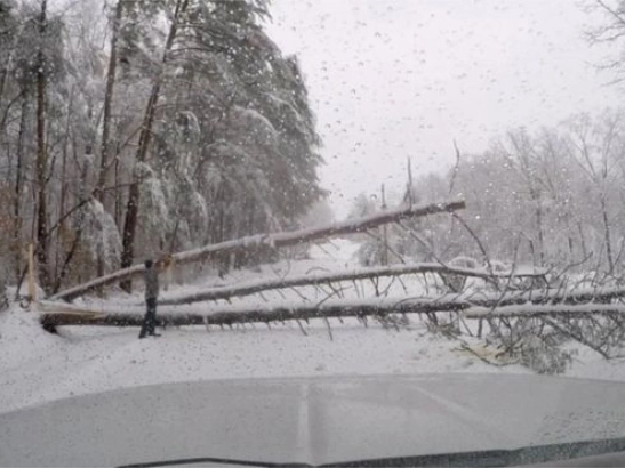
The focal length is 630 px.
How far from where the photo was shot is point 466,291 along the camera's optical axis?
8082 millimetres

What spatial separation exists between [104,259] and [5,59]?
489 centimetres

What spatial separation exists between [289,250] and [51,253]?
7.21m

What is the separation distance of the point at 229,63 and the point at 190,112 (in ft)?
3.88

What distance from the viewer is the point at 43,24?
13.3 m

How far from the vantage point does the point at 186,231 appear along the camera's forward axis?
39.3 feet

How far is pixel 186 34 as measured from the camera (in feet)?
38.1

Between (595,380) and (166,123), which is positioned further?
(166,123)

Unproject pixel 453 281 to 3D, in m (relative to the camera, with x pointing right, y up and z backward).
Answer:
(1.91, -0.65, -8.52)

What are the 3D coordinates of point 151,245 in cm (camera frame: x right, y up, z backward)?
(-320, -24, -1250)

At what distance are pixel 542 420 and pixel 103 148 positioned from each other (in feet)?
42.9

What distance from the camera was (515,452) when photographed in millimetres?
2634

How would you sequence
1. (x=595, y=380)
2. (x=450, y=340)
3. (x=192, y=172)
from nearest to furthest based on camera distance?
(x=595, y=380) → (x=450, y=340) → (x=192, y=172)

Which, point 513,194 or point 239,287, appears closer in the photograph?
point 239,287

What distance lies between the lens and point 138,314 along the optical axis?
9.40m

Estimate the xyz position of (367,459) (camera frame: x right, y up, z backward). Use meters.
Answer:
(0.23, -0.95, -2.63)

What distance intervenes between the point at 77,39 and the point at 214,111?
5704 mm

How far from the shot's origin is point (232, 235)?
1126 cm

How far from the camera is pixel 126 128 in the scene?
14.3 meters

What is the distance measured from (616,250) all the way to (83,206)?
10.5 meters

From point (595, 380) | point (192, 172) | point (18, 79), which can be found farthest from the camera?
point (18, 79)

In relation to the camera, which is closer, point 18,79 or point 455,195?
point 455,195

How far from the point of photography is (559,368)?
6957 millimetres
